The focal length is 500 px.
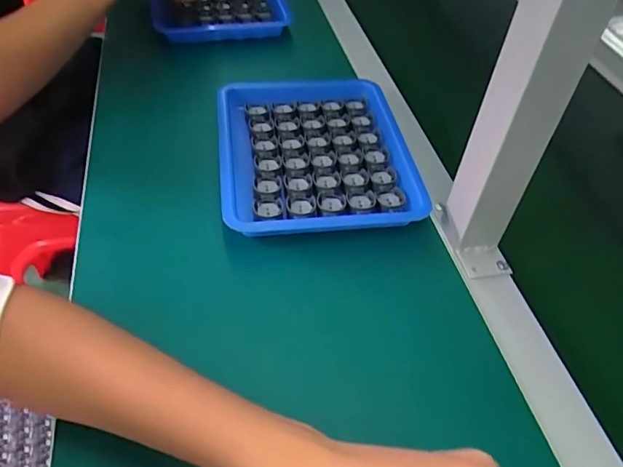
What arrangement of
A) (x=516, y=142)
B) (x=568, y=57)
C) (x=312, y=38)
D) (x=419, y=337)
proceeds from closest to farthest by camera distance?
1. (x=568, y=57)
2. (x=516, y=142)
3. (x=419, y=337)
4. (x=312, y=38)

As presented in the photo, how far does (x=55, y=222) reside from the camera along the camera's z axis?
75.8 cm

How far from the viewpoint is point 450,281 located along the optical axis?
1.533ft

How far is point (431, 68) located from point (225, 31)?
0.555 metres

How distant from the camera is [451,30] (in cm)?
102.7

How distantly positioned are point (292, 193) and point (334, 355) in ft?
0.608

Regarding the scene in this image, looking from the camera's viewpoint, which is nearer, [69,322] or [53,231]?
[69,322]

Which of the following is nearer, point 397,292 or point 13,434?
point 397,292

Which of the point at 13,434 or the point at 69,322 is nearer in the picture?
the point at 69,322

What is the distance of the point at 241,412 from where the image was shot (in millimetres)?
233

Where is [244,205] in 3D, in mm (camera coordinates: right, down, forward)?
(-57, -24, 429)

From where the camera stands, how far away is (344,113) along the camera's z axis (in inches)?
21.32

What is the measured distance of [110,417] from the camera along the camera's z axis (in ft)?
0.820

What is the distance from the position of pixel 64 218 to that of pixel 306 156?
1.482 feet

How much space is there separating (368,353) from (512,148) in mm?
263

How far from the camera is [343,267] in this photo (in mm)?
453

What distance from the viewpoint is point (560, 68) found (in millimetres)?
308

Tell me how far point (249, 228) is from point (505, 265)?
0.214m

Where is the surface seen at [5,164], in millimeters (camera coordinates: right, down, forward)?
(-408, -93, 673)

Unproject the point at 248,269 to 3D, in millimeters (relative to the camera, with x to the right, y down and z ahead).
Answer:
(-58, 33, 463)

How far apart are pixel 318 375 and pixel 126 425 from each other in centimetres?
31.5

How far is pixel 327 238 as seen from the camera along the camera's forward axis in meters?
0.425

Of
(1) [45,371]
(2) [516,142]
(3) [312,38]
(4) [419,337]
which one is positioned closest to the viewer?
(1) [45,371]
